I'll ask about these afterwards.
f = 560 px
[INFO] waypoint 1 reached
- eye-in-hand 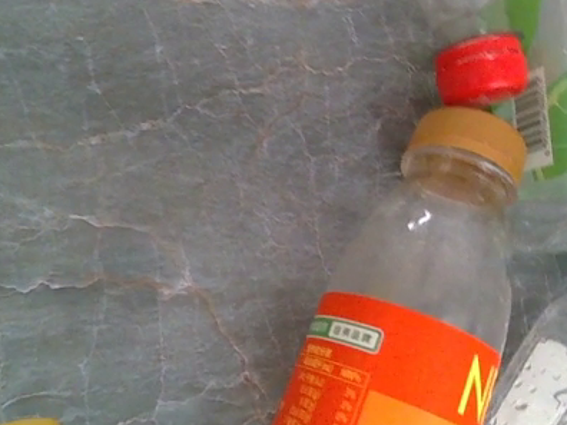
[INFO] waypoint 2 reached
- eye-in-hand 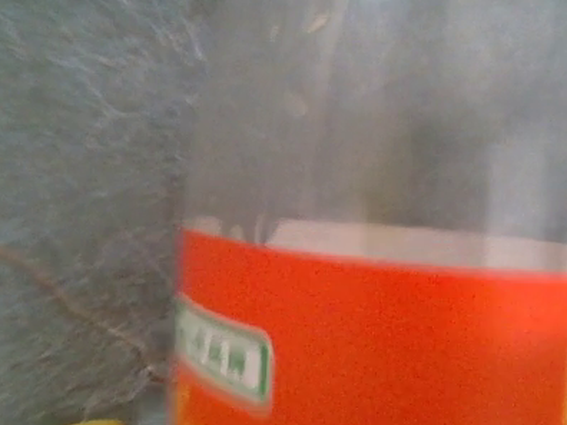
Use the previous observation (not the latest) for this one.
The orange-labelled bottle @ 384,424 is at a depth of 5.4 inches.
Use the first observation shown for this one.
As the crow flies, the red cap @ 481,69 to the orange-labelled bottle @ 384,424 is 4.5 inches.
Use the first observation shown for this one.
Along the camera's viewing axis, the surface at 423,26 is 8.8 inches out.
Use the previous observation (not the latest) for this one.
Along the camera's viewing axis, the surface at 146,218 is 7.3 inches out.
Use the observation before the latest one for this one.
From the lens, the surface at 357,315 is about 5.8 inches away.
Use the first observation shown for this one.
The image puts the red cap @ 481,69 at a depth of 7.0 inches.
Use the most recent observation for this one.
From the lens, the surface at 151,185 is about 3.8 inches away.
